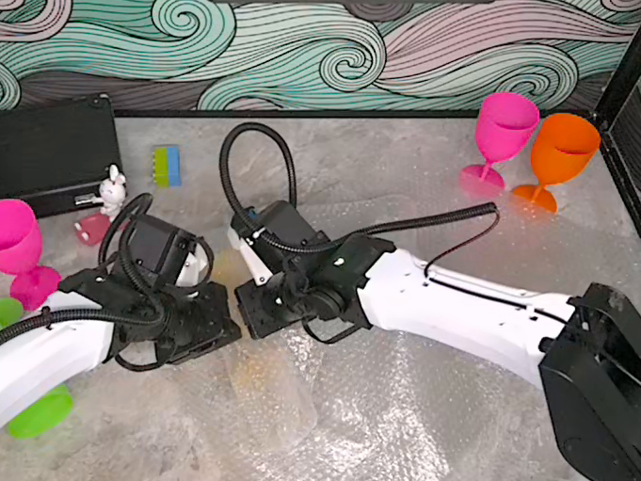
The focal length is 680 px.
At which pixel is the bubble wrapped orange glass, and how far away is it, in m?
(565, 145), 0.994 m
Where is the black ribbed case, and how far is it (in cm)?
(56, 152), 119.7 cm
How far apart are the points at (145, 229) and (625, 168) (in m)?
0.942
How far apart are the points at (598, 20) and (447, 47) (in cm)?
24.4
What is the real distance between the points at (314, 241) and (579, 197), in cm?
63.0
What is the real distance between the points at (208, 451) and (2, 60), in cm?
74.1
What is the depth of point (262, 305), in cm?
79.2
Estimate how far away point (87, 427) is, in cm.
87.8
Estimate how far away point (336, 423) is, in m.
0.868
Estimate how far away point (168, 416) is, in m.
0.885
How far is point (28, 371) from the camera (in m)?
0.520
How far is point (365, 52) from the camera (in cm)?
119.3
